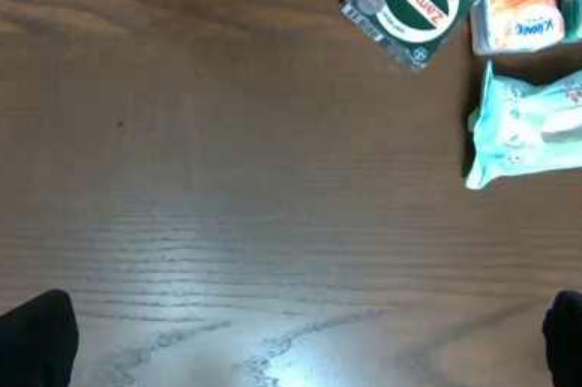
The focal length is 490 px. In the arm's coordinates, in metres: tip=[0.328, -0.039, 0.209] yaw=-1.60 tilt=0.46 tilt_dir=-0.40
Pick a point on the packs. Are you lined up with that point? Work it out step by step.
Packs: at (549, 123)
Where the gripper would land: (243, 191)
Offset right in the picture ≈ 0.186 m
Offset up in the picture ≈ 0.044 m
Picture right, in the arm's axes = (cos(yaw), sin(yaw)) = (cos(-1.60), sin(-1.60)) = (-0.029, -1.000)
Picture up, in the arm's axes = (-sin(yaw), cos(yaw)) = (1.000, -0.029)
Move = offset right × picture right + offset up × picture up = 0.186 × (-0.029, -1.000) + 0.044 × (1.000, -0.029) = (0.039, -0.187) m
Goal = tip + move = (0.328, -0.039) + (0.039, -0.187) = (0.367, -0.226) m
Length of the move = √(0.039² + (-0.187)²) = 0.191 m
Lined up (within 0.02 m)? 0.191 ≥ 0.02, so no
